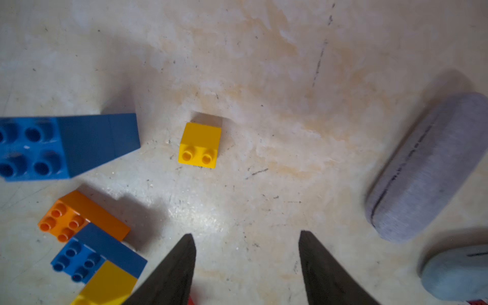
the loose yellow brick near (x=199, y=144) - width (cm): 3.2
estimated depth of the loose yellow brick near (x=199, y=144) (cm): 14.6
